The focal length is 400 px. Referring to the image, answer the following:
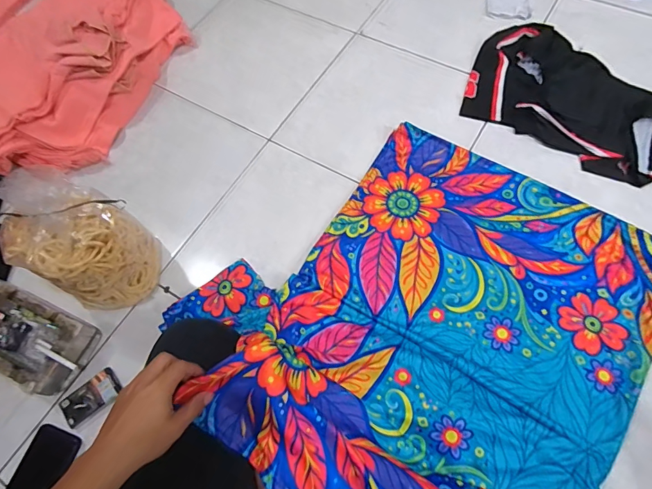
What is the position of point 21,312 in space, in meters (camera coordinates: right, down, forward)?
(-0.581, 0.130, 0.731)

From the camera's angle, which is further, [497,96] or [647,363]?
[497,96]

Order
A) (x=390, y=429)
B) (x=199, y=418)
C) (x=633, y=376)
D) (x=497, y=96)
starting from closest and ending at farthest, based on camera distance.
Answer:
(x=199, y=418) → (x=390, y=429) → (x=633, y=376) → (x=497, y=96)

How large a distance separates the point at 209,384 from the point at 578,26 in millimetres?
1199

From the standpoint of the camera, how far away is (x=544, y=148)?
2.860ft

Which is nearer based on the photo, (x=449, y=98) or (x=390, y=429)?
(x=390, y=429)

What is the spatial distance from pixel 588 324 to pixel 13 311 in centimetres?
105.1

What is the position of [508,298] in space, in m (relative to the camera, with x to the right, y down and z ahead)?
(0.328, 0.098, 0.736)

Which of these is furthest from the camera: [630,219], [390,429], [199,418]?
[630,219]

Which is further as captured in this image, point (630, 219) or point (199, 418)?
point (630, 219)

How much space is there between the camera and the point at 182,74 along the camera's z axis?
1.004 metres

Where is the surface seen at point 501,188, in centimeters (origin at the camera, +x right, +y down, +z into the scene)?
(35.6, -11.5, 83.1)

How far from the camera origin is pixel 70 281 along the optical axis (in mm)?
593

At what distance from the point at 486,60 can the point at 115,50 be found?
856 mm

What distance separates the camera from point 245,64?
1.011 metres

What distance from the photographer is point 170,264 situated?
0.782m

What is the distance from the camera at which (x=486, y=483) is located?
611mm

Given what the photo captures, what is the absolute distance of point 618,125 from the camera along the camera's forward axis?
892 millimetres

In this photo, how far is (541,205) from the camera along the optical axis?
81.1cm

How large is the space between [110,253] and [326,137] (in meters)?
0.523

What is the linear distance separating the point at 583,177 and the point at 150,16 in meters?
1.069

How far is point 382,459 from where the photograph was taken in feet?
1.786

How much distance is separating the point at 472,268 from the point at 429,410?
274mm
